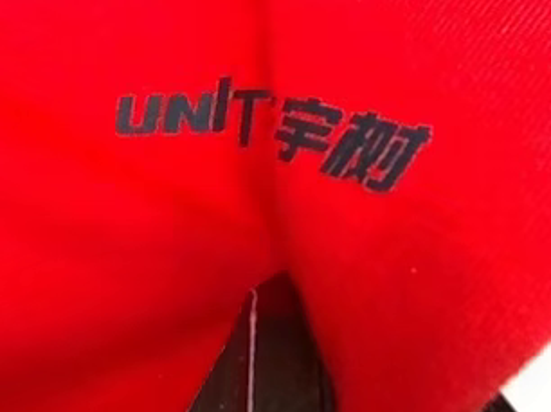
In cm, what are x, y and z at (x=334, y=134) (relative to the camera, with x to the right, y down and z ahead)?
(0.6, -0.8, 7.4)

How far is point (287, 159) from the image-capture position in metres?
0.08

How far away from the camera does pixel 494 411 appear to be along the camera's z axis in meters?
0.06

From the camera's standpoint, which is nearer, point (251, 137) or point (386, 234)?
point (386, 234)

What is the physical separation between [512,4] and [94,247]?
58 mm

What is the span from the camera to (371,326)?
0.209 feet

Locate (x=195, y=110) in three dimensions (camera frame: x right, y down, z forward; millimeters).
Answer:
(-10, -12, 92)

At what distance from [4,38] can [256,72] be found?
3.4cm

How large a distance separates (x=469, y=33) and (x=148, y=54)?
43mm

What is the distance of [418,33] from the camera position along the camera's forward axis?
0.230 ft

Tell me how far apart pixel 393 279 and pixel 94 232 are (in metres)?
0.05

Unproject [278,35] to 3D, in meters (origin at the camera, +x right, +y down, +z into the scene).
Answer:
(0.000, -0.020, 0.083)

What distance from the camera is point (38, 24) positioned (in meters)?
0.09

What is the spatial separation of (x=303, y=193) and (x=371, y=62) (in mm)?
15

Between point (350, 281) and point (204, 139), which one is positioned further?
point (204, 139)

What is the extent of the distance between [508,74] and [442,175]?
0.01 m

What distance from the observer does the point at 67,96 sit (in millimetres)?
93

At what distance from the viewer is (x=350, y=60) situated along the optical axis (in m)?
0.07

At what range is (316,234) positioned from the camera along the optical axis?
71 mm

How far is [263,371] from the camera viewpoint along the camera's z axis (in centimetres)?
6.6

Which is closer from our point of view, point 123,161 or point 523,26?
point 523,26
